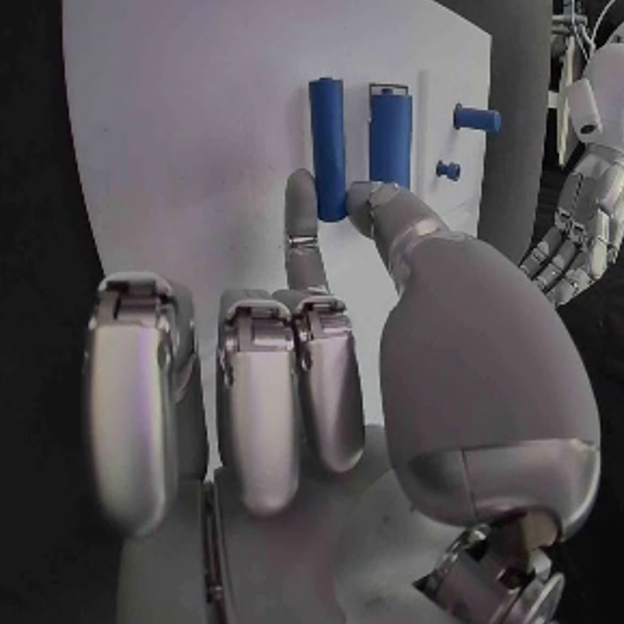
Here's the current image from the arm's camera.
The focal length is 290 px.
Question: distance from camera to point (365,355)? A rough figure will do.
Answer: Roughly 242mm

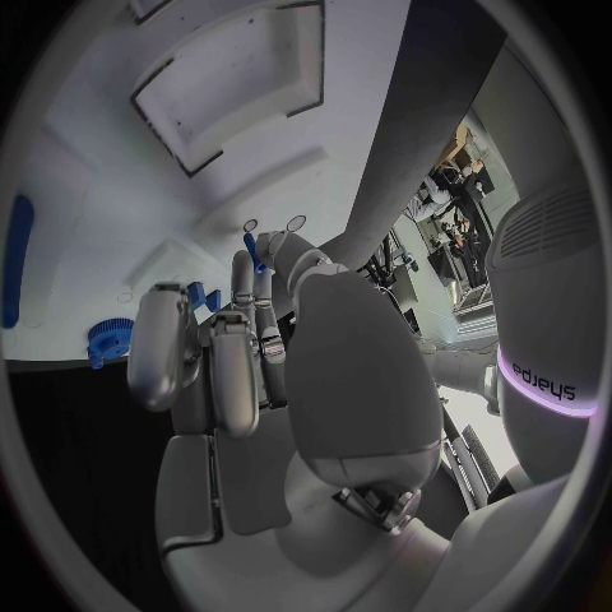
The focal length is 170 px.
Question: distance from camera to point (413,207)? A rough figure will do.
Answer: Roughly 2124mm

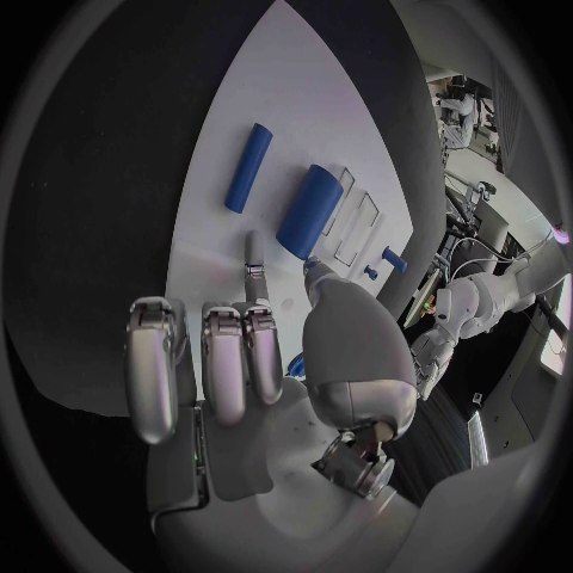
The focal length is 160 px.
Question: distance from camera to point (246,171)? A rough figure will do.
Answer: Roughly 94mm

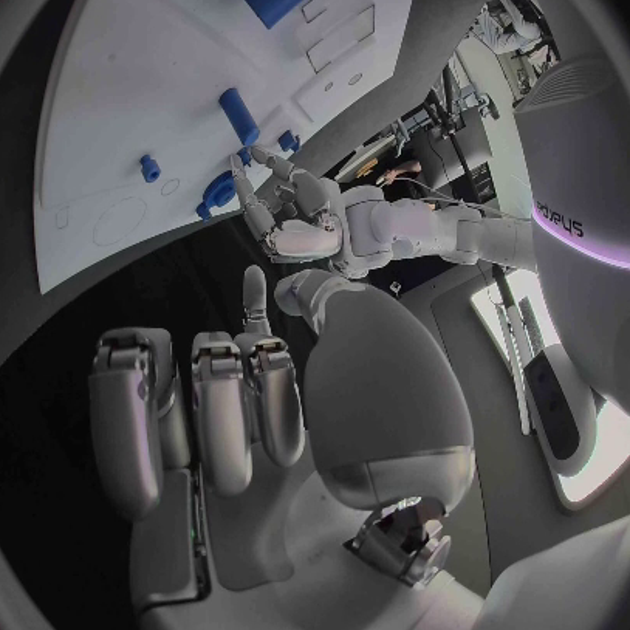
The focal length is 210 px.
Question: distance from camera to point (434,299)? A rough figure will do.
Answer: Roughly 2735mm

